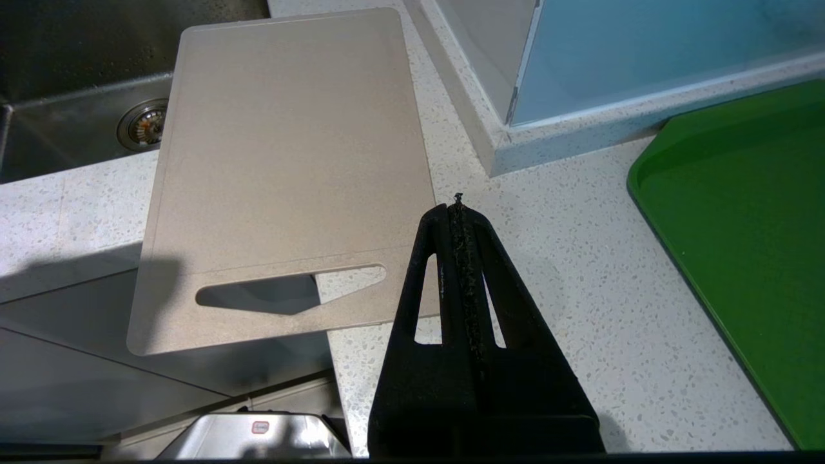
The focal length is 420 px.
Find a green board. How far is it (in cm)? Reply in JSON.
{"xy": [726, 179], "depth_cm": 38.9}
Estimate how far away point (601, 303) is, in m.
0.33
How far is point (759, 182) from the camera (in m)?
0.39
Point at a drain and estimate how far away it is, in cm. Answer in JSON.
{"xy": [142, 121], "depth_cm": 73.0}
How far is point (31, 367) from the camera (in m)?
0.52
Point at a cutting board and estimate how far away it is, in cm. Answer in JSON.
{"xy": [293, 191], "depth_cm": 37.8}
